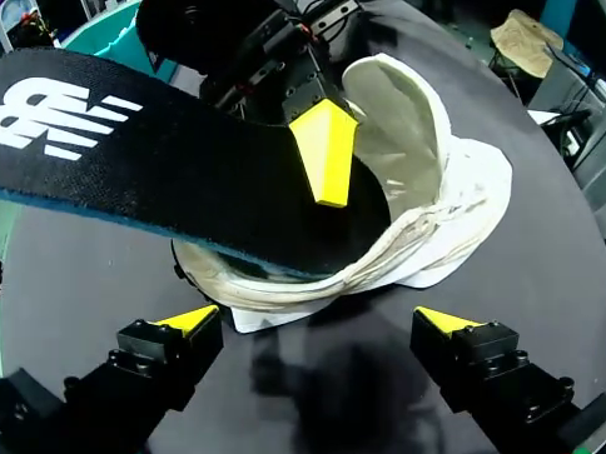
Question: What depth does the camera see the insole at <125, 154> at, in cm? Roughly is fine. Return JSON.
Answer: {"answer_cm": 6}

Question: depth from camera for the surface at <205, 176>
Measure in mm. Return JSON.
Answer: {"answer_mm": 74}

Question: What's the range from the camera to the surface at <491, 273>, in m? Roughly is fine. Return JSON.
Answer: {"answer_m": 0.20}

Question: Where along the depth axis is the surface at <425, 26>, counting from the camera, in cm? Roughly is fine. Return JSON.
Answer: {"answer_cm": 45}

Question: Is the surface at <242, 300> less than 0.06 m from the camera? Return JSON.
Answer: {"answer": false}

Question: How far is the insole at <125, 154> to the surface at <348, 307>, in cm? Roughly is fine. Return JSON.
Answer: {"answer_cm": 18}

